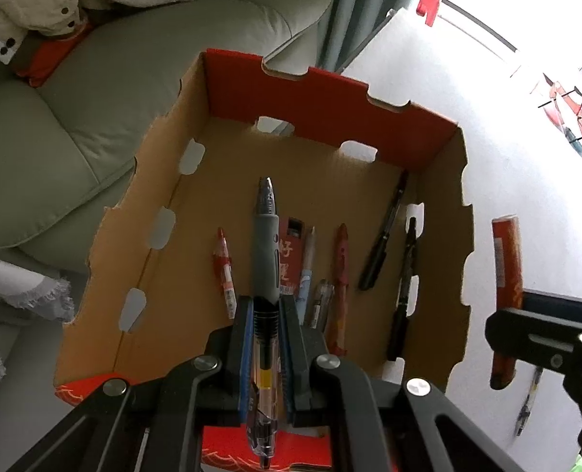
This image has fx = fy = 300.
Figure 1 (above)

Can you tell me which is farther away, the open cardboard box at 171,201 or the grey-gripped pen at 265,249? The farther one is the open cardboard box.
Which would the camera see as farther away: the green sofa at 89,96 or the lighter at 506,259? The green sofa, it's more distant.
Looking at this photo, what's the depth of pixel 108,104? Maybe 37.3 centimeters.
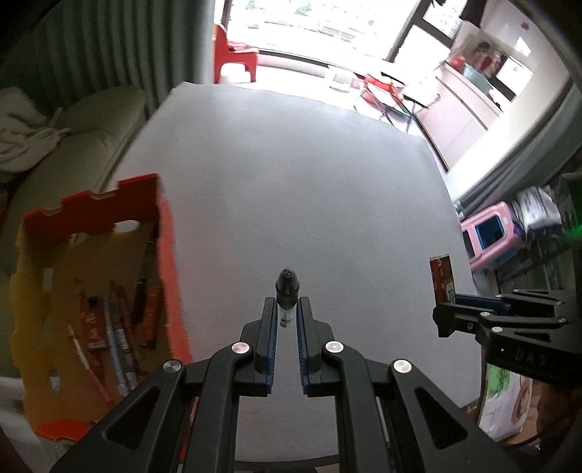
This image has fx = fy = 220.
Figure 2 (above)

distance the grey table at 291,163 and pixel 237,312 Around 25.9 centimeters, point to point.
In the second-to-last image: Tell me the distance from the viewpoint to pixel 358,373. 7.4 centimeters, roughly.
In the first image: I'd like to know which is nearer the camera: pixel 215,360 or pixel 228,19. Pixel 215,360 is the nearer one.
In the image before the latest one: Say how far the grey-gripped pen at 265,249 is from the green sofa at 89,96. Roughly 48.8 centimeters.
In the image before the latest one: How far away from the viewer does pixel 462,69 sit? It's 40.6 centimeters away.
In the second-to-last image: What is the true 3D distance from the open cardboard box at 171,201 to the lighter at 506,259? Roughly 24.5 centimeters.
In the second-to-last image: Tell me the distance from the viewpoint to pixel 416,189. Its depth is about 28.7 centimeters.
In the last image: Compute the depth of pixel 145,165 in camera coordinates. That's 30.2 centimeters.
